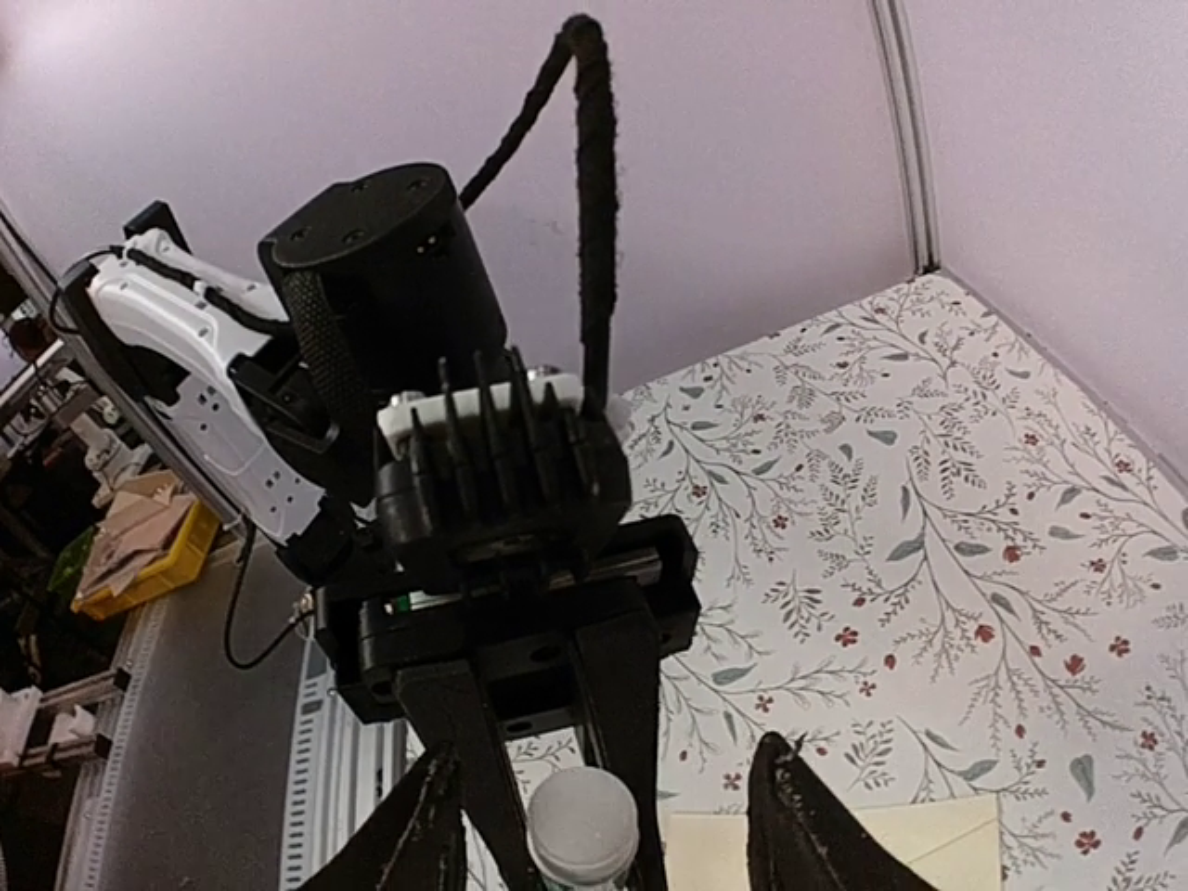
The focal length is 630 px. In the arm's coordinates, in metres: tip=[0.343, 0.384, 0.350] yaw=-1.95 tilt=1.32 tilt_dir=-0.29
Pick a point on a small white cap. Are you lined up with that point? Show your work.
Small white cap: at (583, 821)
Where the gripper would land, going straight down: (617, 777)
Gap right in the image ~ -0.007 m
Gap up in the image ~ -0.008 m
Image right, in the arm's axes = (cos(yaw), sin(yaw)) = (cos(-1.95), sin(-1.95)) = (-0.370, -0.929)
Image up, in the arm's axes = (-sin(yaw), cos(yaw)) = (0.929, -0.370)
Move = gap right * image right + gap up * image up = -0.007 * (-0.370, -0.929) + (-0.008) * (0.929, -0.370) = (-0.005, 0.009) m
New position = tip + move = (0.343, 0.384) + (-0.005, 0.009) = (0.338, 0.393) m
Distance to move = sqrt((-0.005)**2 + 0.009**2) = 0.010 m
Lined up (within 0.02 m)? 0.010 < 0.02, so yes
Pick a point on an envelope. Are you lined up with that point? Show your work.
Envelope: at (947, 839)
Where the gripper would land, going straight down: (617, 777)
Gap right in the image ~ 0.104 m
Gap up in the image ~ 0.025 m, ignoring height (the point only appears below the landing spot because of the viewpoint)
Image right, in the arm's axes = (cos(yaw), sin(yaw)) = (cos(-1.95), sin(-1.95)) = (-0.370, -0.929)
Image up, in the arm's axes = (-sin(yaw), cos(yaw)) = (0.929, -0.370)
Move = gap right * image right + gap up * image up = 0.104 * (-0.370, -0.929) + 0.025 * (0.929, -0.370) = (-0.015, -0.106) m
New position = tip + move = (0.343, 0.384) + (-0.015, -0.106) = (0.328, 0.278) m
Distance to move = sqrt((-0.015)**2 + (-0.106)**2) = 0.107 m
Lined up (within 0.02 m)? 0.107 >= 0.02, so no
